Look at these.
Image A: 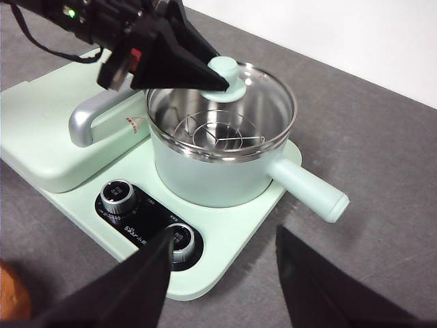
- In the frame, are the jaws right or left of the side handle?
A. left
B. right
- A
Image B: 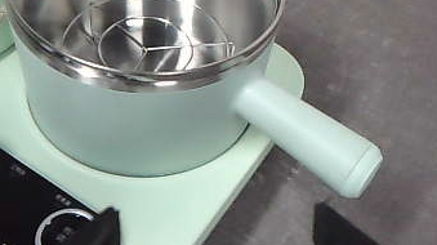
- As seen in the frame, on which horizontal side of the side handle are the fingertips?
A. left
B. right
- A
